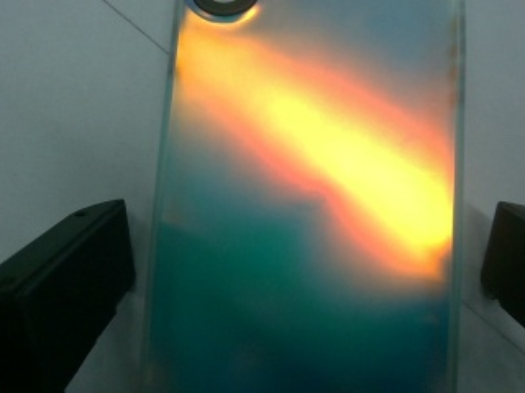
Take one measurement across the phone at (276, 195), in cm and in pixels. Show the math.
True size ~ 8.2 cm
Opposite edges: (156, 195), (461, 197)
Size in pixels = sqrt((461 - 156)**2 + (197 - 195)**2) = 305 px
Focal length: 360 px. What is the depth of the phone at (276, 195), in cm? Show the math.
Depth = focal length * true size / size in pixels = 360 * 8.2 / 305 = 9.7 cm
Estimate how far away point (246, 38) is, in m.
0.099
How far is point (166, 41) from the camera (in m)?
0.100
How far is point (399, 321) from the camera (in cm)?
8.5
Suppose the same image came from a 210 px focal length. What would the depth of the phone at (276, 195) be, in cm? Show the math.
Depth = focal length * true size / size in pixels = 210 * 8.2 / 305 = 5.6 cm
